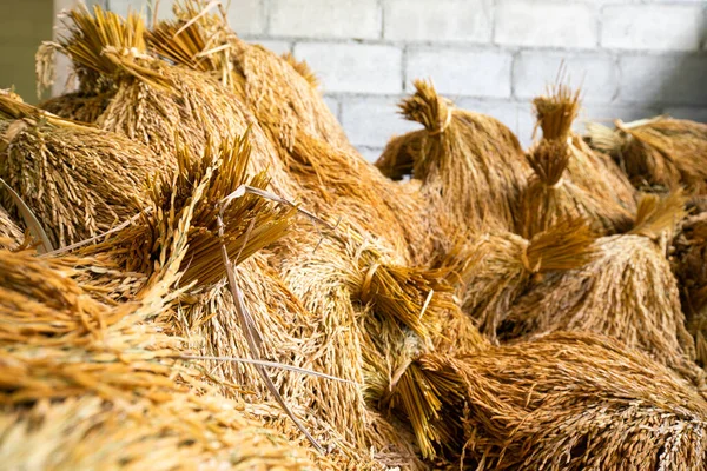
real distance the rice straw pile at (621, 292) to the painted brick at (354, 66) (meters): 1.78
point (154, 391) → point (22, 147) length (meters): 0.60
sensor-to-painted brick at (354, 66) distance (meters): 3.64
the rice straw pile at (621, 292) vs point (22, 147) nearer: point (22, 147)
